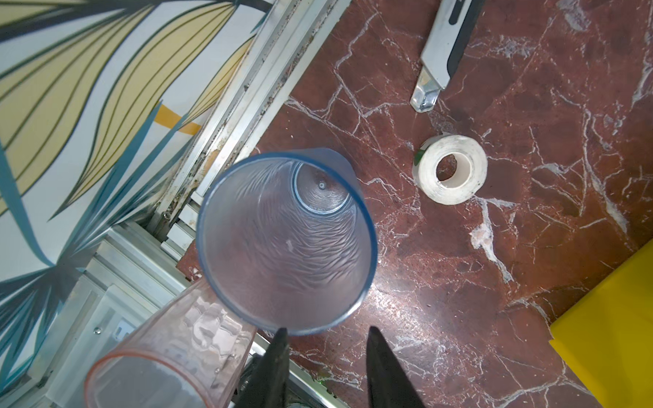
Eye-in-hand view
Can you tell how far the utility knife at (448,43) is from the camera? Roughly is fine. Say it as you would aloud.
one hundred eighty-eight millimetres
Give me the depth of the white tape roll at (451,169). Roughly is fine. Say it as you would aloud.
two hundred twenty-four millimetres
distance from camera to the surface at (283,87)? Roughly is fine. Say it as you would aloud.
two hundred twenty-eight millimetres
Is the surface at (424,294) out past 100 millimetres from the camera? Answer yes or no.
yes
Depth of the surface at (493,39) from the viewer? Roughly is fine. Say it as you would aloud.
one hundred ninety-eight millimetres
